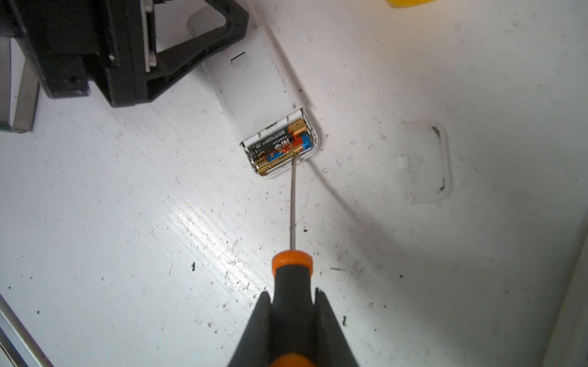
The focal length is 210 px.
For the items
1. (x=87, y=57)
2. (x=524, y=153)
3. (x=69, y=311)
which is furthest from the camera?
(x=69, y=311)

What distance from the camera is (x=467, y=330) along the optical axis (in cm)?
14.5

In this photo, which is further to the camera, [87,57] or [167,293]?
[167,293]

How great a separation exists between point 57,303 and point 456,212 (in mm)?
311

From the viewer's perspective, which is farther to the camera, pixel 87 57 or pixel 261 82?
pixel 261 82

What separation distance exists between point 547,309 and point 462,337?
5.6 cm

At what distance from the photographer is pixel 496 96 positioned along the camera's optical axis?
15.2cm

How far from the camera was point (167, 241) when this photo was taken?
0.550 feet

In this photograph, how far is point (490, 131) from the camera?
15.1cm

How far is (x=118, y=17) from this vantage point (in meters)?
0.080

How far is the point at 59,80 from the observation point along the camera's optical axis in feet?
0.277

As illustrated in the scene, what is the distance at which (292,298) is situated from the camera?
0.260ft

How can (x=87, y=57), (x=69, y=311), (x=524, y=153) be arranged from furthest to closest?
(x=69, y=311) > (x=524, y=153) > (x=87, y=57)

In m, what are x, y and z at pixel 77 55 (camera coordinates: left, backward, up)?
(0.086, -0.084, 0.048)

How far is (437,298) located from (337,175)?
0.339 feet

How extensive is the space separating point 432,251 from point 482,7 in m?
0.171

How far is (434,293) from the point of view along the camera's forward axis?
0.148 meters

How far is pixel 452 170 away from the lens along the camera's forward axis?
0.498 ft

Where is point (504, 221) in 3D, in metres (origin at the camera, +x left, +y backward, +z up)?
(-0.143, -0.147, -0.024)

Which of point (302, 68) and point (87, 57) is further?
point (302, 68)

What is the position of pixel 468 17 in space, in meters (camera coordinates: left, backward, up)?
(-0.129, -0.157, 0.115)

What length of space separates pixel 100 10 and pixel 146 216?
0.131m
